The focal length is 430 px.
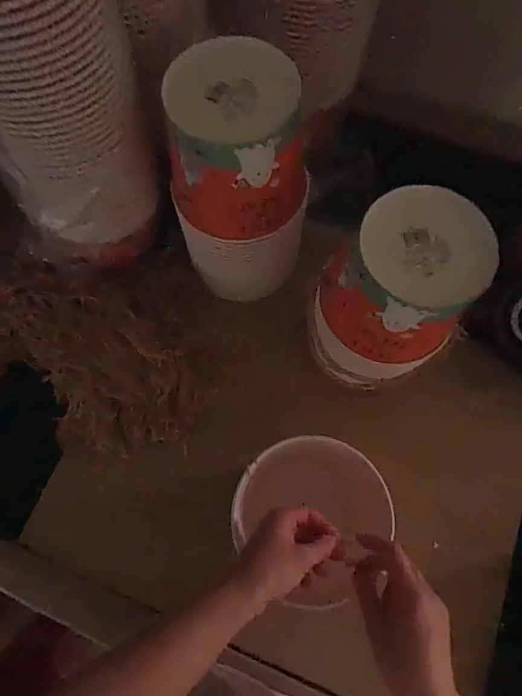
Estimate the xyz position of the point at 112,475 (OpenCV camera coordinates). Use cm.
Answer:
(-19.2, 16.5, 56.0)

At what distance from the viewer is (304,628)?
574 millimetres

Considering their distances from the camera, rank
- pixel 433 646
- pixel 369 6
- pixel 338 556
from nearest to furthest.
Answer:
1. pixel 433 646
2. pixel 338 556
3. pixel 369 6

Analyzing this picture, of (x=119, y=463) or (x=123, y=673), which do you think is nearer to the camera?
(x=123, y=673)

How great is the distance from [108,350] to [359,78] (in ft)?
1.638

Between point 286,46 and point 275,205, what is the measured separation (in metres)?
0.229

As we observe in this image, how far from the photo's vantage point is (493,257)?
0.397m

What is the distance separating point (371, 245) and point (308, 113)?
0.289 metres

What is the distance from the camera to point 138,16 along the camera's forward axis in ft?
1.323

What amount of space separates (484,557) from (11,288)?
0.720 metres

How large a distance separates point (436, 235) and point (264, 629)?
54.0cm

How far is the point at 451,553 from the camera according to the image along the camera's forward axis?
1.872ft

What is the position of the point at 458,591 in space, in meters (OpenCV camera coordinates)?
(0.253, 0.310, 0.553)

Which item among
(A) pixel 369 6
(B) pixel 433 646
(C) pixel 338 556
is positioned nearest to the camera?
(B) pixel 433 646

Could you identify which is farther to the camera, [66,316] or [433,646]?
[66,316]

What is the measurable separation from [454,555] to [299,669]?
0.810 ft

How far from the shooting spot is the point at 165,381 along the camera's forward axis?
56.4cm

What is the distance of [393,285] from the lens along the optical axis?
0.398m

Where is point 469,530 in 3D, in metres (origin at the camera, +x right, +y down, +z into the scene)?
(0.274, 0.240, 0.570)

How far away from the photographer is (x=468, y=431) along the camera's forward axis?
1.959ft

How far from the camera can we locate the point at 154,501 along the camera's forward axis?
0.579 m

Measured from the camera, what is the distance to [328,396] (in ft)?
2.144

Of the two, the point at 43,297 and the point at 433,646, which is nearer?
the point at 433,646
